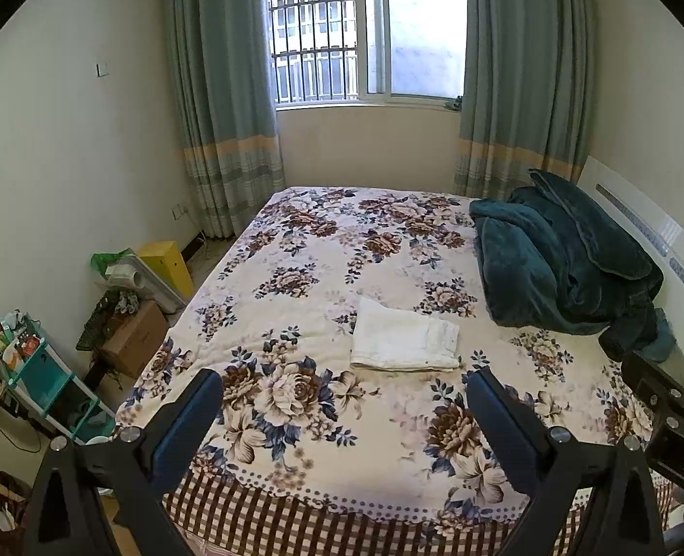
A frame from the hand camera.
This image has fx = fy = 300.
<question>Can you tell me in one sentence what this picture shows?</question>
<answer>A bedroom with a flower-patterned bed, a folded white cloth lying on it, and dark gripper parts in the foreground.</answer>
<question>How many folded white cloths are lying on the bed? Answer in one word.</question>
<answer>One</answer>
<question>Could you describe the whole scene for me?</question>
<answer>A large bed with a floral cover fills most of the room, with a folded white cloth in the middle and a heap of dark teal fabric on the right. Behind it is a window between long grey-green curtains with an orange band. On the left, a teal shelf unit, a cardboard box and a yellow item stand on the floor near the wall, while black gripper parts show at the bottom.</answer>
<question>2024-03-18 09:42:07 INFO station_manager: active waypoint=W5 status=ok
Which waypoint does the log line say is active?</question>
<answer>W5</answer>
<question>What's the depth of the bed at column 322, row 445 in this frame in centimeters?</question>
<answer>Approx. 58.3 cm</answer>
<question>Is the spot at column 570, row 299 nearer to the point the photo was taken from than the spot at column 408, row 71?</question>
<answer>Yes</answer>
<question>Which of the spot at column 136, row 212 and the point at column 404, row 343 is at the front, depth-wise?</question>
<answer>The point at column 404, row 343</answer>
